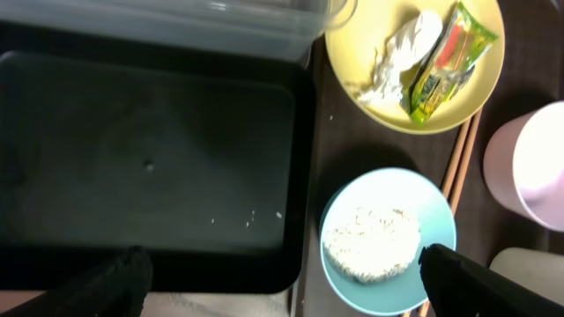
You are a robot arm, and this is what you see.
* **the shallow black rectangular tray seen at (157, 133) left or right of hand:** Left
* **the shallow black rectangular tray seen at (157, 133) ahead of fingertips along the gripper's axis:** 160 millimeters
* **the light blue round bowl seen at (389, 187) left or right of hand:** Right
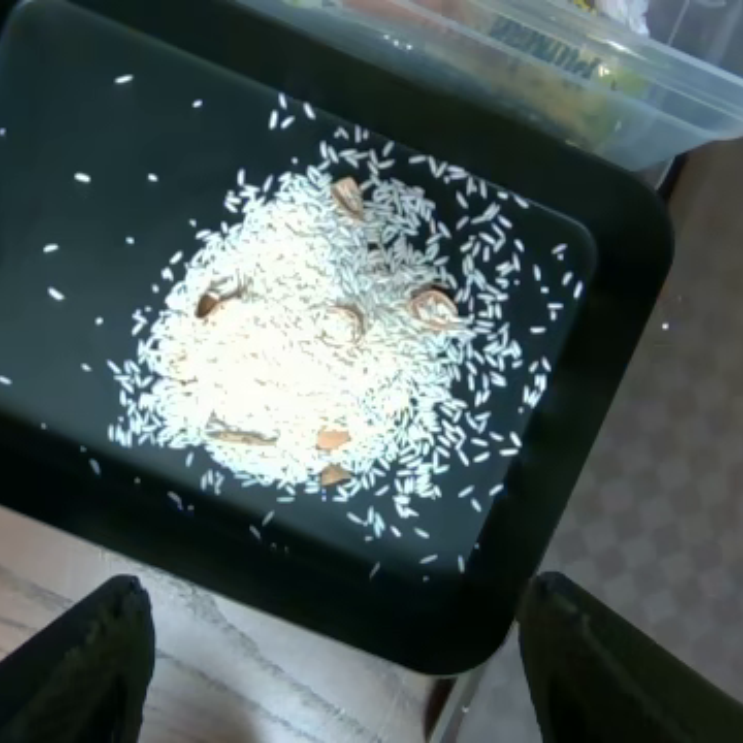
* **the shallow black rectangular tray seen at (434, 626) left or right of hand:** Right
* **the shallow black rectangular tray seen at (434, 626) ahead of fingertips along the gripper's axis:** 120 millimeters
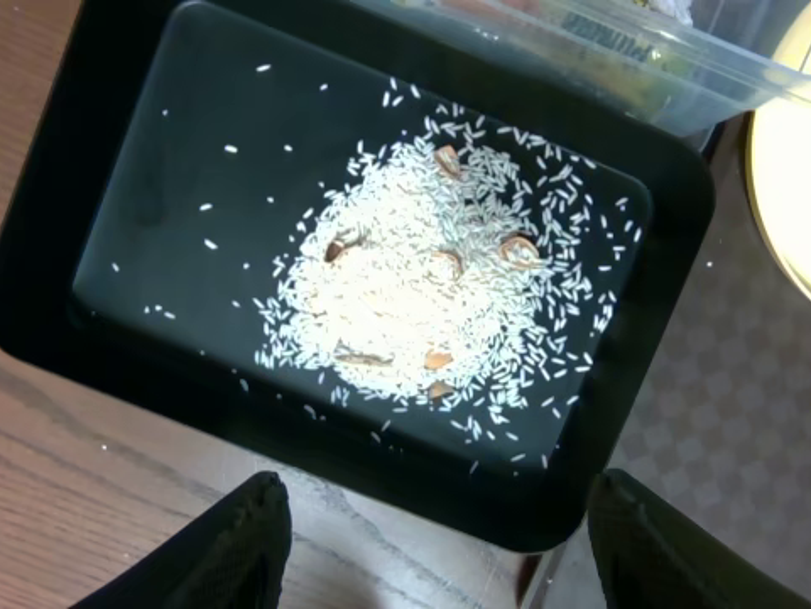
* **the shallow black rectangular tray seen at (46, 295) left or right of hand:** Left
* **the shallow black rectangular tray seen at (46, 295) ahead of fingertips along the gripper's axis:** 157 millimeters
